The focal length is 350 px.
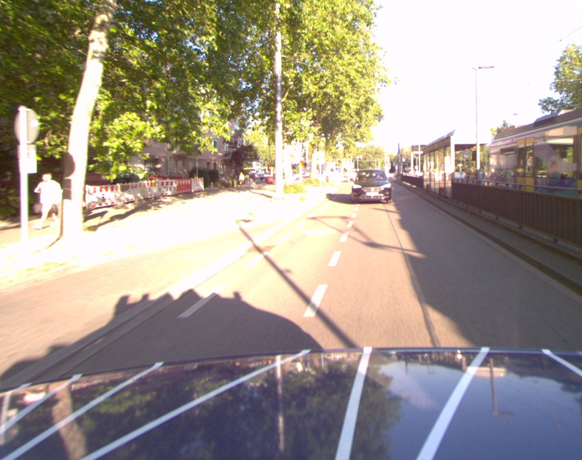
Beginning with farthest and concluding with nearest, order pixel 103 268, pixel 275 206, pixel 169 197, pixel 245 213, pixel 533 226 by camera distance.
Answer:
pixel 169 197
pixel 275 206
pixel 245 213
pixel 103 268
pixel 533 226

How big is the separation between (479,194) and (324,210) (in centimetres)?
712

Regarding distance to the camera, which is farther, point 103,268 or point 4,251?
point 4,251

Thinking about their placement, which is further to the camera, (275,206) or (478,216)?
(275,206)

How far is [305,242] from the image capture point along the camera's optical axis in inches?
334

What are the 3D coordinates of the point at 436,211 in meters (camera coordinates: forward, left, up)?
(12.44, -5.58, 0.63)

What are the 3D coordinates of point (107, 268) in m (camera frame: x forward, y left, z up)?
(6.86, 2.93, -0.56)

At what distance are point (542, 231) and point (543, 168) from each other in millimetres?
6113

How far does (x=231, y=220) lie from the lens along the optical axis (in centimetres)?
1192

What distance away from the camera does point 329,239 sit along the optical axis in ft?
28.4

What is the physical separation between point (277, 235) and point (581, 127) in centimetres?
872

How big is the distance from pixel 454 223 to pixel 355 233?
10.2 feet

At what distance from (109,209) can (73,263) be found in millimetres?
12412

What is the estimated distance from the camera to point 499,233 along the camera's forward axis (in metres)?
7.18

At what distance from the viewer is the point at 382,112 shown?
104 feet

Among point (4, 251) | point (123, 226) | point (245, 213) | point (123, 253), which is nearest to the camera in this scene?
point (123, 253)

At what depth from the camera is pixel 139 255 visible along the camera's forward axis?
25.4 ft

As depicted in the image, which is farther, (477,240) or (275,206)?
(275,206)

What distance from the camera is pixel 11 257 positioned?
8.22 meters

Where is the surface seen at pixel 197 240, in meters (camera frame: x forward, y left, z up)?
(9.04, 2.04, -0.18)

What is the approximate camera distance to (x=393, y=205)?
611 inches

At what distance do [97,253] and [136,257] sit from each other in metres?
1.01

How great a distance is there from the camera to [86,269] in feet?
22.5
